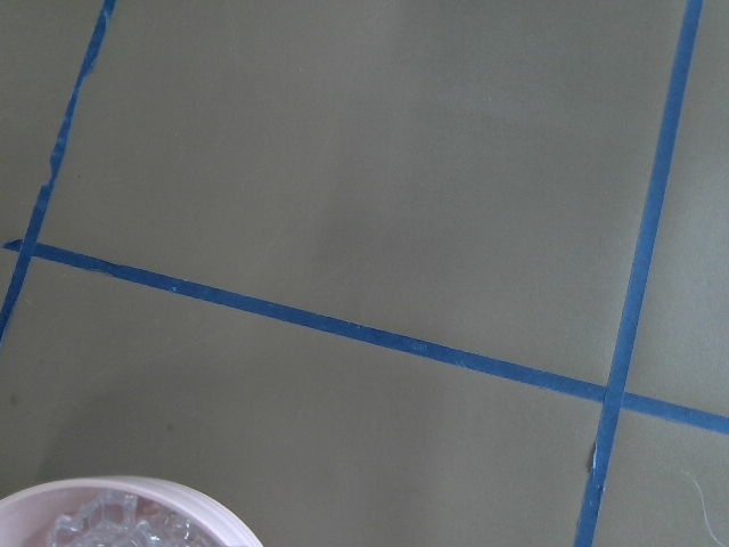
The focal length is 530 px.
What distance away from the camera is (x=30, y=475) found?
1.138 feet

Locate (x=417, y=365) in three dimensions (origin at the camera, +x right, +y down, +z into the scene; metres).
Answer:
(0.032, 0.059, 0.331)

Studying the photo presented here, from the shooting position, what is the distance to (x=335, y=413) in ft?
1.091

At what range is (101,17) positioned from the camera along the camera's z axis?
1.260ft

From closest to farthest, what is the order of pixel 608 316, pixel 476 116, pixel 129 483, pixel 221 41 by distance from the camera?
1. pixel 129 483
2. pixel 608 316
3. pixel 476 116
4. pixel 221 41

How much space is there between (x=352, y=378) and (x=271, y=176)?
0.477 ft

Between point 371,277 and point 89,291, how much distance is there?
0.193m

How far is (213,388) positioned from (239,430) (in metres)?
0.032

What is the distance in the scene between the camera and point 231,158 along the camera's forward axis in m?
0.360

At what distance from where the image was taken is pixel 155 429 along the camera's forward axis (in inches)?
13.48

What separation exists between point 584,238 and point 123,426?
1.052 feet

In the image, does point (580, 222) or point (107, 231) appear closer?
point (580, 222)

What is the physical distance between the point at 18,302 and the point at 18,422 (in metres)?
0.081

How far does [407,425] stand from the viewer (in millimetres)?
327

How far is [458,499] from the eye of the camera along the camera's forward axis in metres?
0.319

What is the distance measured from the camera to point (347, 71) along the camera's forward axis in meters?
0.360

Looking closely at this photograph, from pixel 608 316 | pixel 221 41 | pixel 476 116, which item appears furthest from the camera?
pixel 221 41

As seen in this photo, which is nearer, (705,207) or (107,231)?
(705,207)

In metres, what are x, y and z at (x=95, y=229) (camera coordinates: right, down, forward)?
(-0.187, -0.029, 0.364)

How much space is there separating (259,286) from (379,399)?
0.107 meters

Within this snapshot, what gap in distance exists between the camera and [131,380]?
34.8 cm

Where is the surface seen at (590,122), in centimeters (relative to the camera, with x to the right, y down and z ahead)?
(14.5, -9.6, 33.9)

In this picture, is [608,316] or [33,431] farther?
[33,431]
